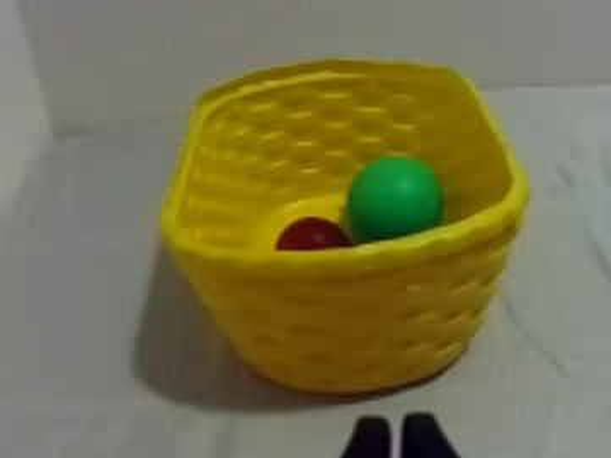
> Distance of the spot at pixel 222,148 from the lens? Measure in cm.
about 44.6 cm
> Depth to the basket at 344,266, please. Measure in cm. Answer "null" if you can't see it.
about 28.1 cm
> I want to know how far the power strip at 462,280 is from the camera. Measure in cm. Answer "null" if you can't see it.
null
